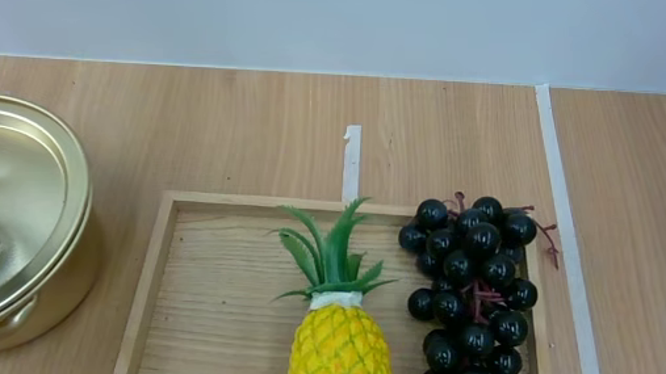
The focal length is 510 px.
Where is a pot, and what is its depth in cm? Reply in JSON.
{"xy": [19, 226], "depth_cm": 28.6}
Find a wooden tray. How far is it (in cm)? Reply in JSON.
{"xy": [209, 331], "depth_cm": 32.8}
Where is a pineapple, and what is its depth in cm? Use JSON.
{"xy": [340, 369], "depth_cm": 26.1}
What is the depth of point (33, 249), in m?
0.28
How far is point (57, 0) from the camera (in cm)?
39.2
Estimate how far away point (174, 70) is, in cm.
44.1
